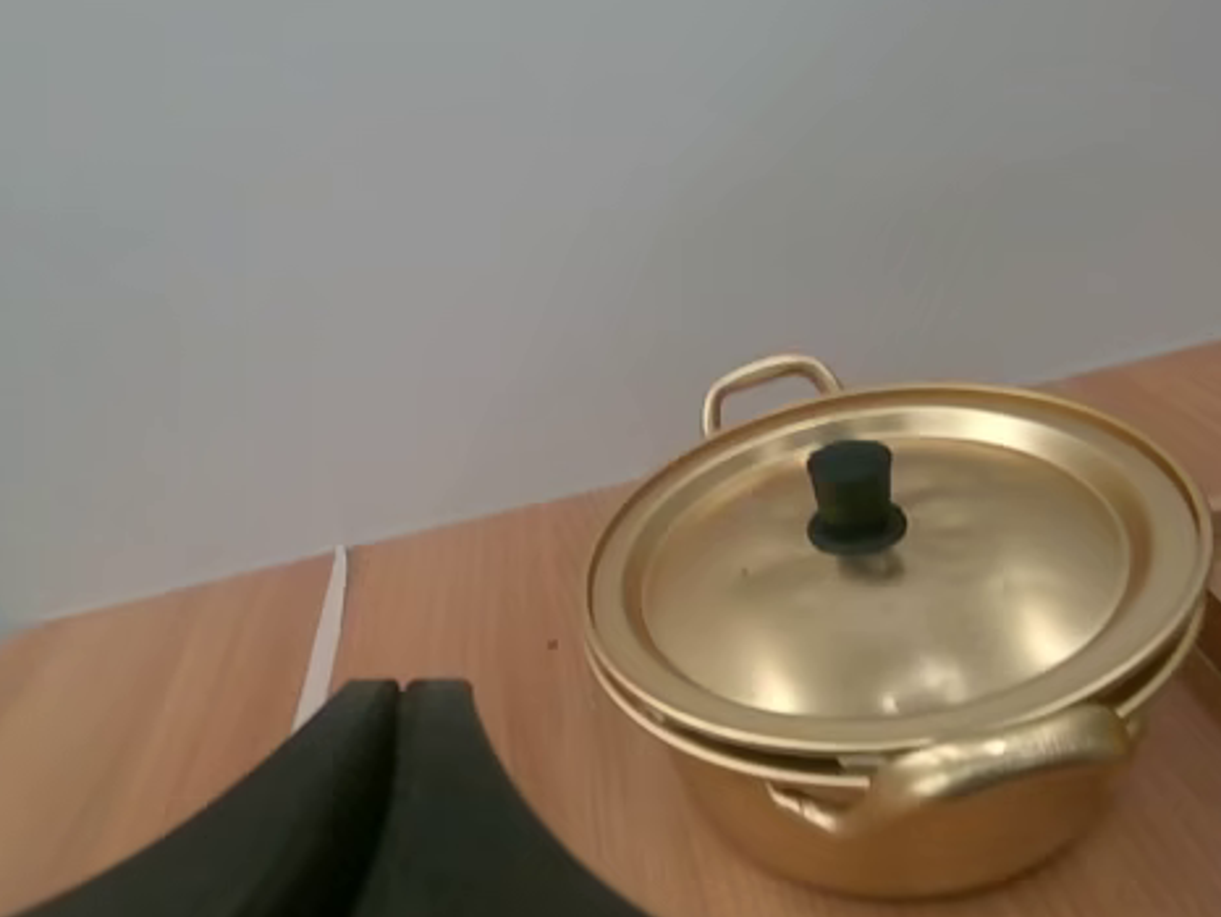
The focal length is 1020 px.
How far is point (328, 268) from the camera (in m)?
0.462
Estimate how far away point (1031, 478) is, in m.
0.305
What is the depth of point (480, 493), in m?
0.522
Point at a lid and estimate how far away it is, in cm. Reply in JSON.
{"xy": [876, 569], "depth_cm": 28.0}
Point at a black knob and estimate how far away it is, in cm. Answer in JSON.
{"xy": [858, 522], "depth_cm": 28.7}
